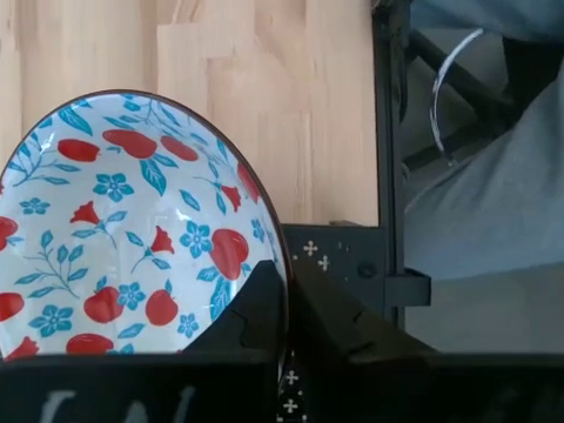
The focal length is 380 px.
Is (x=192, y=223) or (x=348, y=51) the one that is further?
(x=348, y=51)

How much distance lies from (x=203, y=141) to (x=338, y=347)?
2.85 inches

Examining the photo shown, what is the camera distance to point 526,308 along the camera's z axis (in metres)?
1.095

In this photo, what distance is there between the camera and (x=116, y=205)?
13.7 cm

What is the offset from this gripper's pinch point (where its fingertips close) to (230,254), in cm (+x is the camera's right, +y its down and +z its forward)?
(-1.9, -0.5, 2.2)

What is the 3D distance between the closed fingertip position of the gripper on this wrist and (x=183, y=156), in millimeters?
53

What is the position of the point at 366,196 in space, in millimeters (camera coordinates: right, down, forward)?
(74, -13, 350)

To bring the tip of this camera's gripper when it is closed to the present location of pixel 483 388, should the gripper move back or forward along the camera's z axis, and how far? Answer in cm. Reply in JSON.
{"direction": "back", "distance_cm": 7.3}

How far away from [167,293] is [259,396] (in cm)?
11.1

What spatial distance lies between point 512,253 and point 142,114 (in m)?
0.506

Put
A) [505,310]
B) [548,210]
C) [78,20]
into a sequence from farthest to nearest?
1. [505,310]
2. [548,210]
3. [78,20]

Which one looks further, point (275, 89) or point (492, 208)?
point (492, 208)

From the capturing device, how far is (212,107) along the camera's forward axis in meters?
0.349

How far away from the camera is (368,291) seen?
210 millimetres

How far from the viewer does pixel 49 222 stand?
0.132 metres

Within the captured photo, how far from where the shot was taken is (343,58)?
13.76 inches

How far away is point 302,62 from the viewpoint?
349 millimetres

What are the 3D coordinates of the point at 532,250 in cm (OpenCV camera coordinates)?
(30.4, 4.8, 48.6)

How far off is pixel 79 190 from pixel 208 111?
9.17 inches

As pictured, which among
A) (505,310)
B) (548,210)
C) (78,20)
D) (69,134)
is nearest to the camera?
(69,134)

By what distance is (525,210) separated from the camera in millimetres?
482

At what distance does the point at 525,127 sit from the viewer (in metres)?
0.508

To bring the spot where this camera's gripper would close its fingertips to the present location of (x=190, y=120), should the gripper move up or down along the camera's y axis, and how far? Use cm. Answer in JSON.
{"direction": "up", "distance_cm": 4.5}

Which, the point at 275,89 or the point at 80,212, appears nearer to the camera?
the point at 80,212

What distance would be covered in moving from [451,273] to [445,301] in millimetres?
657

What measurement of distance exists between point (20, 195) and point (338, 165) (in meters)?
0.268

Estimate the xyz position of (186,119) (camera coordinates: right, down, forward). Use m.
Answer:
(-0.027, -0.026, 0.104)
